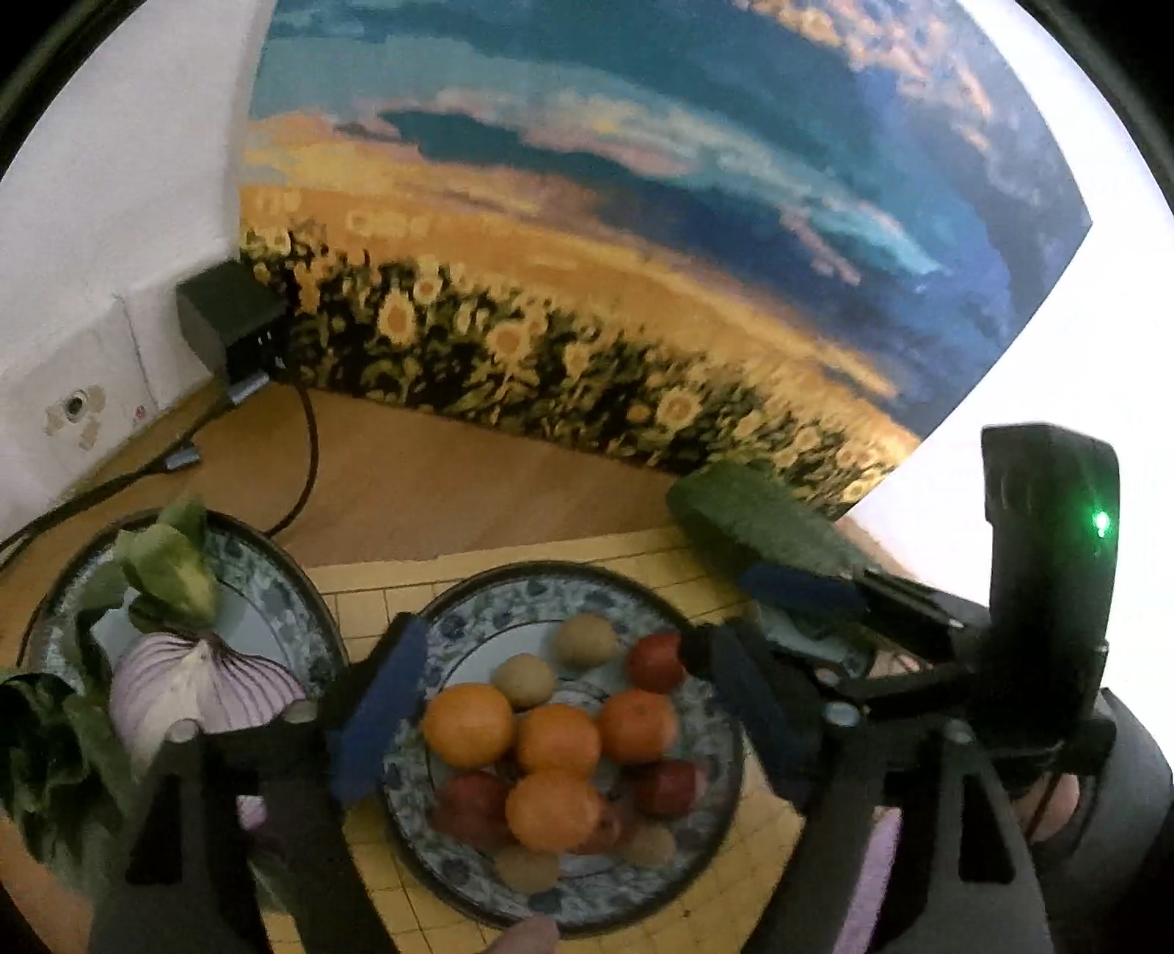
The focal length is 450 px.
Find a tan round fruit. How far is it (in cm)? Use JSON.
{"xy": [585, 641], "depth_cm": 19.1}
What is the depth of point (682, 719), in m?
0.203
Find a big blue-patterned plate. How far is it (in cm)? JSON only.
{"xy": [499, 614], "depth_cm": 19.8}
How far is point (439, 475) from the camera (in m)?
0.247
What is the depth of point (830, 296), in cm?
19.8
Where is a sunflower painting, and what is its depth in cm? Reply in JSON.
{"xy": [679, 236], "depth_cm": 18.0}
